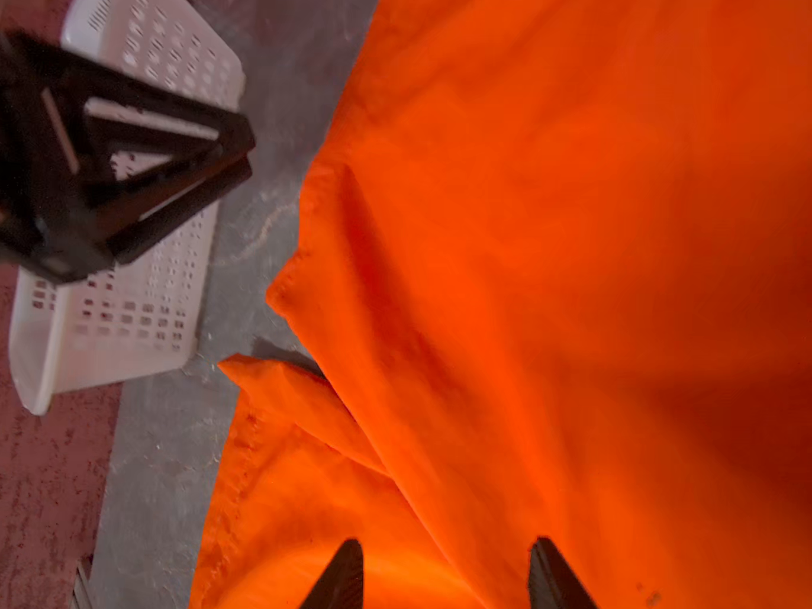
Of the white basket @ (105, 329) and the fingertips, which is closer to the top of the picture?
The white basket @ (105, 329).

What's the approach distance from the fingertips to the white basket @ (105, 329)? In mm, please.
219mm.

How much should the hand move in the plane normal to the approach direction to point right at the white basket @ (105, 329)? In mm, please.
Left by 256mm; down by 47mm.

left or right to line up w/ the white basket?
Left.

